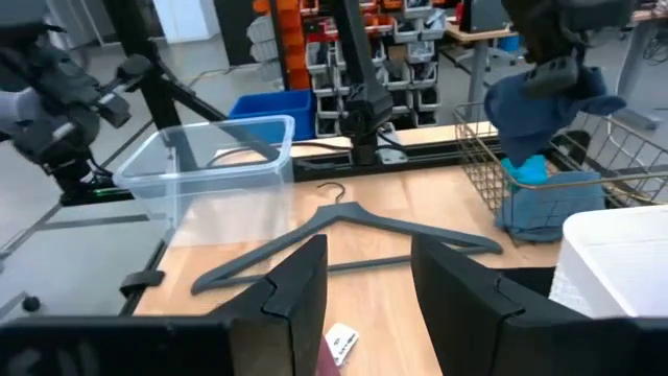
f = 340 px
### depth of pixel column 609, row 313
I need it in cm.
Maybe 18.1 centimeters.

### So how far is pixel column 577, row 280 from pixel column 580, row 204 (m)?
About 0.351 meters, straight-line.

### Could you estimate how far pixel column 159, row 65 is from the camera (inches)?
22.5 inches, roughly.

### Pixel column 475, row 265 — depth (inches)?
Its depth is about 3.1 inches.

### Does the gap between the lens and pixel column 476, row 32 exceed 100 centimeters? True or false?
True

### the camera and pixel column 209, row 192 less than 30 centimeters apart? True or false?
False

